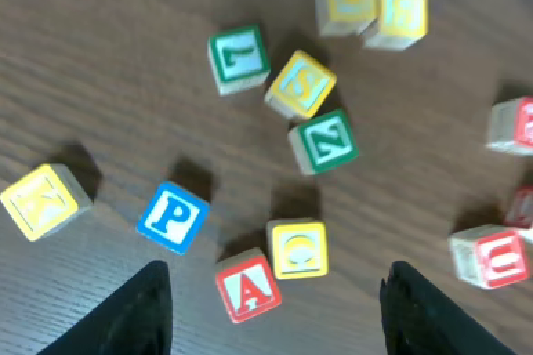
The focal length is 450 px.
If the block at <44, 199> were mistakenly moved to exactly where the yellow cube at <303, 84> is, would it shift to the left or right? right
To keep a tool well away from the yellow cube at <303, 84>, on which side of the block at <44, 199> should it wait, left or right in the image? left
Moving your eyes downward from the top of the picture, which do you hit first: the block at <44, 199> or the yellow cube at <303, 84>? the yellow cube
